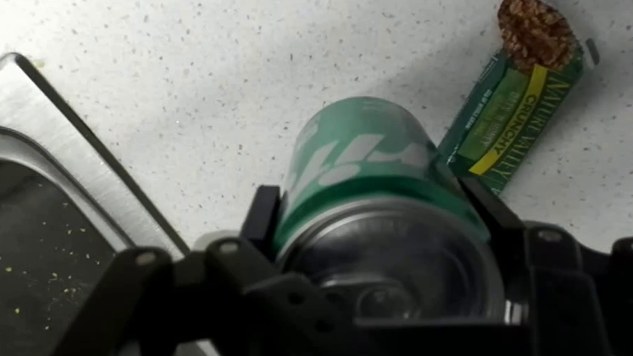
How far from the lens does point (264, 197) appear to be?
5.96 inches

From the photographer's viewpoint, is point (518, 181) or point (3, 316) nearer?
point (518, 181)

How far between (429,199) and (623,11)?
21.6cm

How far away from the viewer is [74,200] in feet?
1.073

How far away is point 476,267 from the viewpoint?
134 mm

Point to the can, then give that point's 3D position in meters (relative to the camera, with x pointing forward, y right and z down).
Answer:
(362, 149), at (0.149, 0.013, -0.008)

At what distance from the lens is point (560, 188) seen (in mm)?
324

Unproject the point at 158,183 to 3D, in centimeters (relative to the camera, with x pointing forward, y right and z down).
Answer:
(32.3, -10.2, 0.4)

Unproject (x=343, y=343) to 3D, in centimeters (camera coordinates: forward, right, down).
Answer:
(8.5, 0.4, 2.7)

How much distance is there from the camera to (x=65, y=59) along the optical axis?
0.288m

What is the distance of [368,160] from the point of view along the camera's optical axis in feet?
0.463

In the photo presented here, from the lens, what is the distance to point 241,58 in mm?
289

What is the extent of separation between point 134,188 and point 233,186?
66 millimetres

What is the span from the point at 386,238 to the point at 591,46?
0.723 ft

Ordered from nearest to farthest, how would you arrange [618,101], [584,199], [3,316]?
[618,101] → [584,199] → [3,316]

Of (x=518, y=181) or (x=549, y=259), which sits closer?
(x=549, y=259)

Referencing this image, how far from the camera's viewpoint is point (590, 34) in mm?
284

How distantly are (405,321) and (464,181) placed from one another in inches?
2.90
